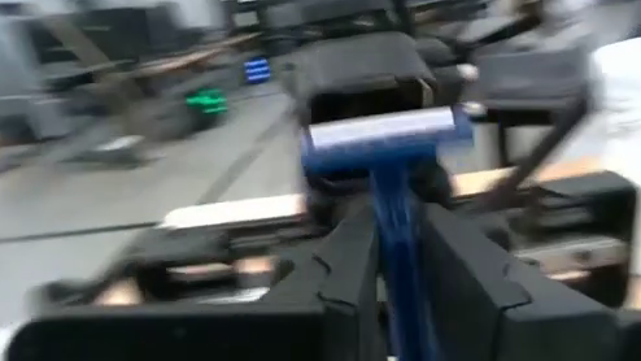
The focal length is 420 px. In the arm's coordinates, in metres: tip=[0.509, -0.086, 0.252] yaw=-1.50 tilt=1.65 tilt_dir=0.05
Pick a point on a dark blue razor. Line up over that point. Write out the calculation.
Dark blue razor: at (386, 140)
Where the gripper would land: (395, 217)
Gap right in the image ≈ 0.001 m
Gap up in the image ≈ -0.007 m, after correcting for the viewing angle (in raw pixels, the point is above the landing spot)
Image right, in the arm's axes = (cos(yaw), sin(yaw)) = (cos(-1.50), sin(-1.50)) = (0.071, -0.997)
Image up, in the arm's axes = (-sin(yaw), cos(yaw)) = (0.997, 0.071)
Move = gap right × image right + gap up × image up = 0.001 × (0.071, -0.997) + (-0.007) × (0.997, 0.071) = (-0.007, -0.001) m
Goal = tip + move = (0.509, -0.086) + (-0.007, -0.001) = (0.502, -0.087) m
Distance to move = √((-0.007)² + (-0.001)²) = 0.007 m
Lined up to begin with (within 0.02 m)? 0.007 < 0.02, so yes
